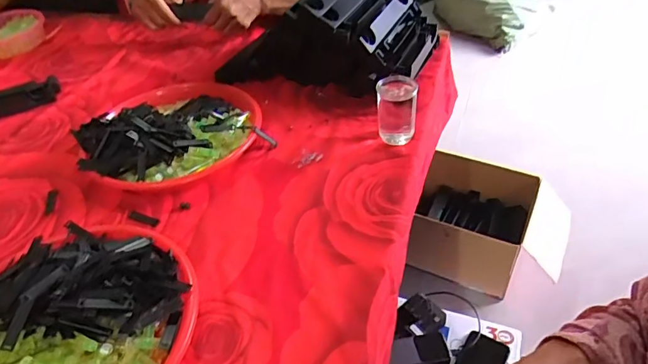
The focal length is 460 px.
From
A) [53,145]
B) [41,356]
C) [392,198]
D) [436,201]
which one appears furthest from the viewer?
[436,201]

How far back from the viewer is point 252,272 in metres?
0.495

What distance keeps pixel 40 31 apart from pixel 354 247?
86.4 centimetres

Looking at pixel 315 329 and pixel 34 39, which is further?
pixel 34 39

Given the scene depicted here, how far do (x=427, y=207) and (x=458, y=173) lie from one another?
4.87 inches

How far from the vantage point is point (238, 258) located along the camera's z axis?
0.512 metres

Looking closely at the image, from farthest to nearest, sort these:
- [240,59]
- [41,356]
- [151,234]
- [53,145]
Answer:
[240,59] → [53,145] → [151,234] → [41,356]

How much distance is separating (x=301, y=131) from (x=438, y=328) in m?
0.452

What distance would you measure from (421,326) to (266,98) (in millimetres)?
497

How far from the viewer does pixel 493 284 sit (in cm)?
101.7

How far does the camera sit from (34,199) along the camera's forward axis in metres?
0.609

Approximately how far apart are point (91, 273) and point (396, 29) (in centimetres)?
65.7

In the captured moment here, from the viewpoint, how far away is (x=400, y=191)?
1.920ft

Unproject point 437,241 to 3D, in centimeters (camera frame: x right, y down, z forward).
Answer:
(24.5, 12.8, 99.4)

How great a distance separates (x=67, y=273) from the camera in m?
0.431

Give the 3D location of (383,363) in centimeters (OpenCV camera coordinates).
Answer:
(6.2, 19.0, 48.3)

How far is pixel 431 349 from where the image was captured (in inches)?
31.49

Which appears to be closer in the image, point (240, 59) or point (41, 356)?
point (41, 356)

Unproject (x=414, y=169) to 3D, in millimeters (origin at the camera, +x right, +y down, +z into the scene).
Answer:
(121, -16, 619)

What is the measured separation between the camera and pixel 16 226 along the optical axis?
0.577m

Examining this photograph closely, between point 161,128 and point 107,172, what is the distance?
8.9 cm

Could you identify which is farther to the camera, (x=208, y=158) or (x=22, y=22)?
(x=22, y=22)

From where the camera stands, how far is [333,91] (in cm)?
76.1
